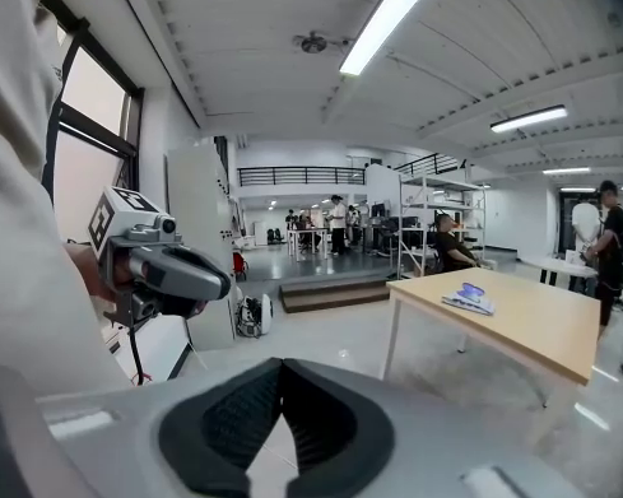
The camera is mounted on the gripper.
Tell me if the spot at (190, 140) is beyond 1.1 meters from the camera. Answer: Yes
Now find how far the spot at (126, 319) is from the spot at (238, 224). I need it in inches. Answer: 136.6 inches
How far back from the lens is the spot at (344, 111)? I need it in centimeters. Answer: 286.0 centimeters
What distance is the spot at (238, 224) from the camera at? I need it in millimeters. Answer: 3399 millimeters
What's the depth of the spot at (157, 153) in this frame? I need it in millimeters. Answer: 1310 millimeters
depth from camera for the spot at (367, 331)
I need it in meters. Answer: 2.096 meters
